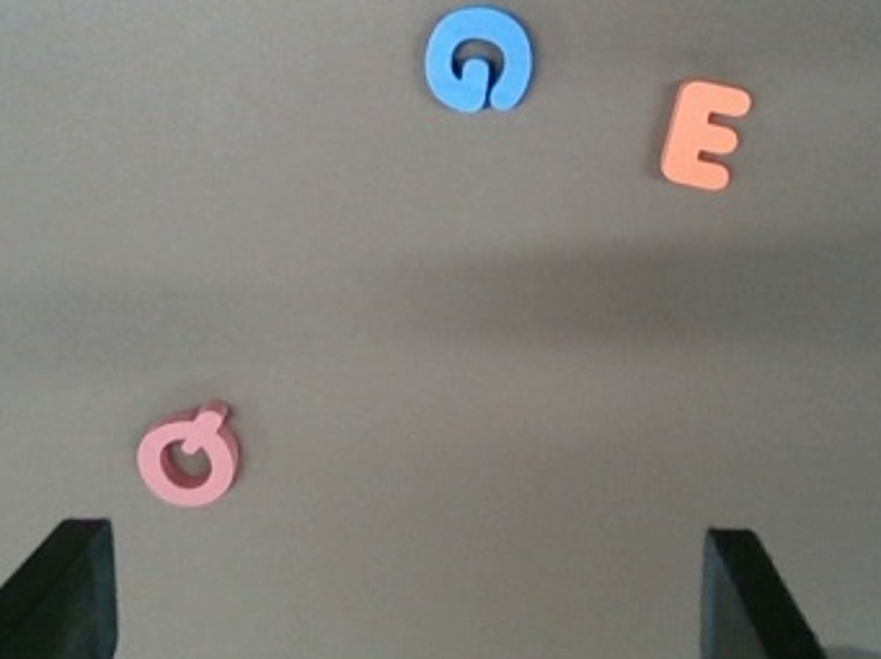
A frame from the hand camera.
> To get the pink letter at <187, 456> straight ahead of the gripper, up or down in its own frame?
down
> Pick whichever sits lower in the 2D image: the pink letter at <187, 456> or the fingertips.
the fingertips
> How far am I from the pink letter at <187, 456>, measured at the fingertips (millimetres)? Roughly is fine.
201 mm
